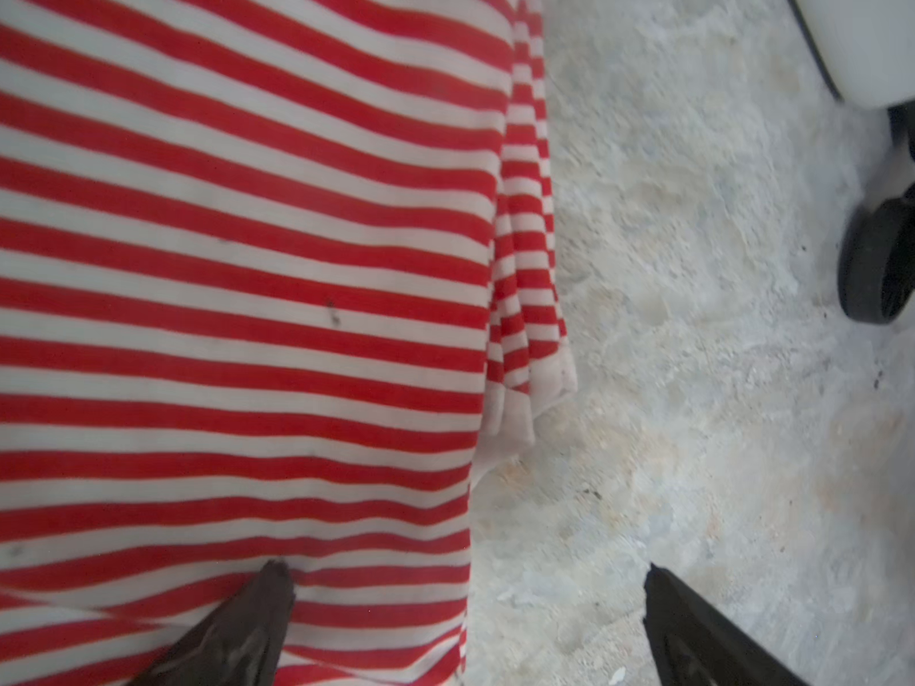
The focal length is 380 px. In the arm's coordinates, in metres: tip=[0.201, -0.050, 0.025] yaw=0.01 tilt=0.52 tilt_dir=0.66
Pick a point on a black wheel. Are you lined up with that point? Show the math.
Black wheel: pixel (873, 287)
Spot straight below the gripper: (438, 543)
Error right in the image ~ 0.208 m
Error up in the image ~ 0.070 m
Image right, in the arm's axes = (cos(yaw), sin(yaw)) = (cos(0.01), sin(0.01)) = (1.000, 0.010)
Image up, in the arm's axes = (-sin(yaw), cos(yaw)) = (-0.010, 1.000)
Move = error right * image right + error up * image up = 0.208 * (1.000, 0.010) + 0.070 * (-0.010, 1.000) = (0.207, 0.072) m
Goal = tip + move = (0.201, -0.050) + (0.207, 0.072) = (0.408, 0.022) m
Distance to move = sqrt(0.207**2 + 0.072**2) = 0.219 m
Lined up (within 0.02 m)? 0.219 >= 0.02, so no
